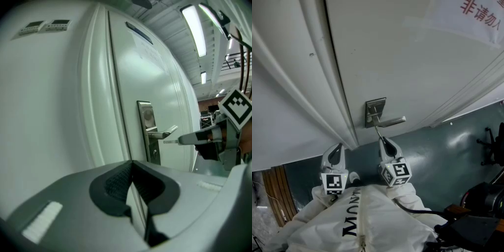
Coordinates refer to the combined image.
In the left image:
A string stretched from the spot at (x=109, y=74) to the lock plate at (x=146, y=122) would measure 7.3 inches.
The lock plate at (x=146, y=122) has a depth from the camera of 9.2 inches.
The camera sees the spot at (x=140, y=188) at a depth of 3.3 inches.
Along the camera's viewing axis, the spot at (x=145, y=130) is 9.0 inches out.
